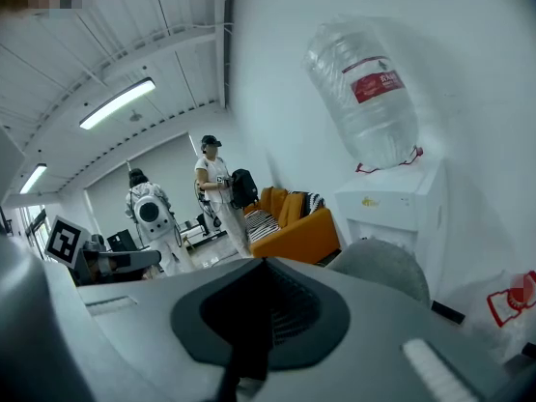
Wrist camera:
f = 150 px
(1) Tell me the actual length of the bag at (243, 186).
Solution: 0.394 meters
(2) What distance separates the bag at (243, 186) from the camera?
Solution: 1.565 meters
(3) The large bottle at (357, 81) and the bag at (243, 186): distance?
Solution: 1.384 meters
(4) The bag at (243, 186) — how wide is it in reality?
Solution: 0.267 meters
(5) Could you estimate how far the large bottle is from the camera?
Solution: 0.290 meters
